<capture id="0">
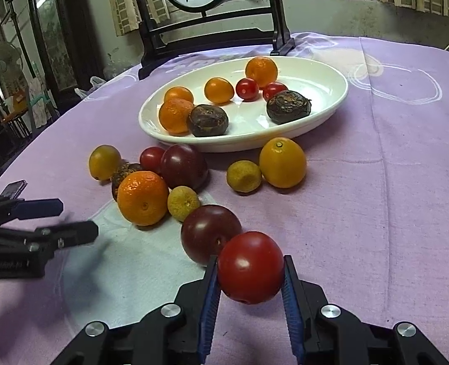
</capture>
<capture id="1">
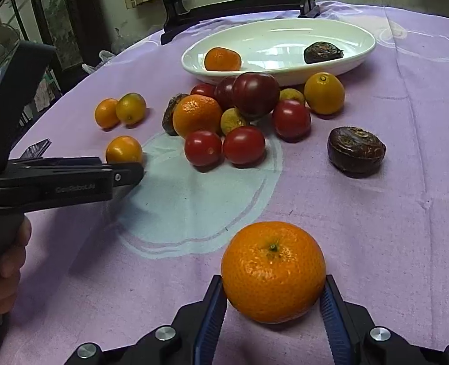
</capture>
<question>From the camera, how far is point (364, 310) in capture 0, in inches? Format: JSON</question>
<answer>{"answer_in": 4.5}</answer>
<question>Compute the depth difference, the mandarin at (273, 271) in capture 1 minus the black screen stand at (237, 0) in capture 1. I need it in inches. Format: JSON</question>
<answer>{"answer_in": -17.7}</answer>
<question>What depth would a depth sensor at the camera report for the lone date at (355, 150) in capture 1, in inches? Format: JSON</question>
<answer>{"answer_in": 6.4}</answer>
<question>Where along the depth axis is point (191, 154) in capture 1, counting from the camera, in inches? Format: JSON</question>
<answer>{"answer_in": 8.3}</answer>
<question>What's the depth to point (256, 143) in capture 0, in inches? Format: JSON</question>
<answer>{"answer_in": 8.3}</answer>
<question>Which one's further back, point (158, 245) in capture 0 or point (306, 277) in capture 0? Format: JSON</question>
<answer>{"answer": "point (158, 245) in capture 0"}</answer>
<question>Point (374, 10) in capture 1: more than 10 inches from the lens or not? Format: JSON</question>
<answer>{"answer": true}</answer>
